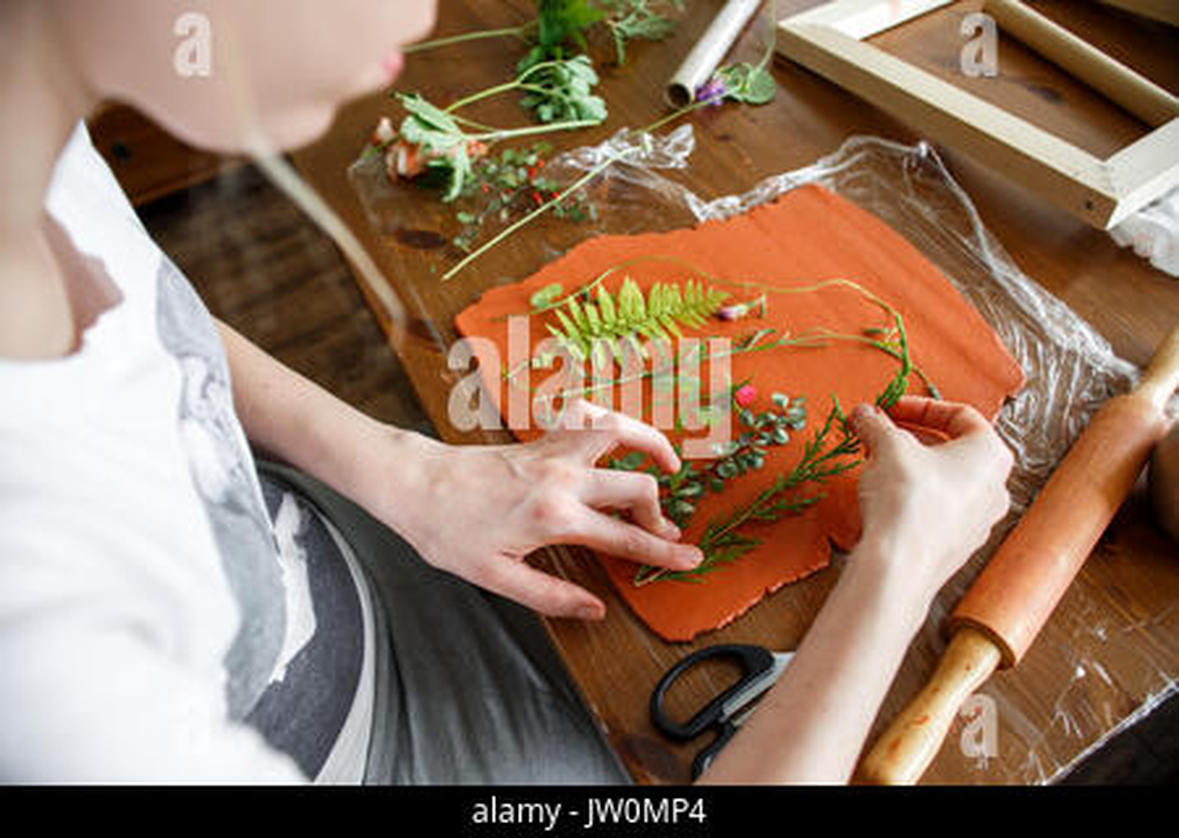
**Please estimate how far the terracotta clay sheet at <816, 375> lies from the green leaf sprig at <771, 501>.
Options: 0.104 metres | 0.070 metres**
0.104 metres

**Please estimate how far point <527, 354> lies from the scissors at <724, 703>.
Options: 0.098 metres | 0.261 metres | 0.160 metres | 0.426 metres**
0.261 metres

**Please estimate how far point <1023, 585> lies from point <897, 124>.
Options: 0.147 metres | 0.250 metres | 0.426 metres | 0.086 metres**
0.426 metres

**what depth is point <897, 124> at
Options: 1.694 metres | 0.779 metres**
0.779 metres

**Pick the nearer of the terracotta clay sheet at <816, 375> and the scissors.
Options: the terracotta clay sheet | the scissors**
the scissors

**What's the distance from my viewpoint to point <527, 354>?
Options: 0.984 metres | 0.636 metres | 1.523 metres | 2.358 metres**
0.636 metres

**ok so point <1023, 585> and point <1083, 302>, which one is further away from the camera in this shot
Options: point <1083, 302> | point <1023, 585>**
point <1083, 302>

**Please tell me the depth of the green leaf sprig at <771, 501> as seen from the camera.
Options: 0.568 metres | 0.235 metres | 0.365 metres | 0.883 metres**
0.568 metres

